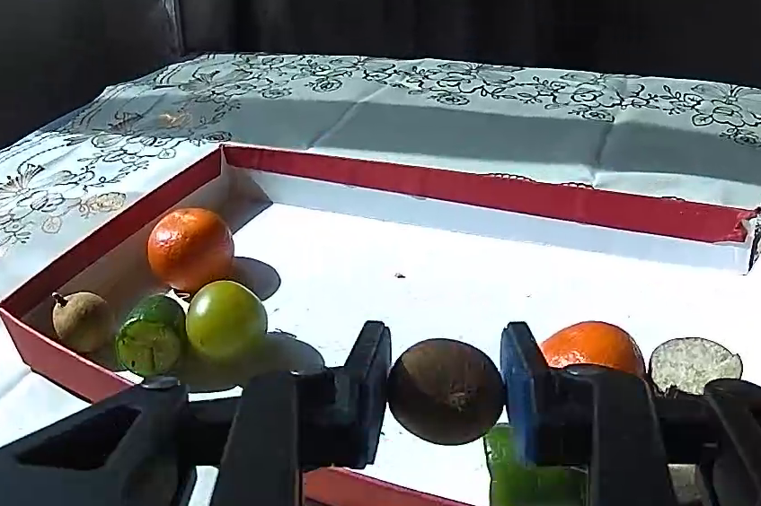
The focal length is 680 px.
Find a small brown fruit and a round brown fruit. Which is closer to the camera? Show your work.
Small brown fruit: pixel (80, 319), depth ≈ 26.3 cm
Round brown fruit: pixel (445, 390), depth ≈ 11.4 cm
Compare the depths: 11.4 < 26.3
Closer: round brown fruit
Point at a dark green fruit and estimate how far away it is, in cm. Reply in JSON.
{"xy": [151, 334], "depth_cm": 25.3}
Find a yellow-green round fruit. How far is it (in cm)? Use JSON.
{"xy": [225, 319], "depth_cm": 25.9}
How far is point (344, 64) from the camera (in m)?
0.67
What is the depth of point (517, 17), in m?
1.19
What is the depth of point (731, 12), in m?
1.16
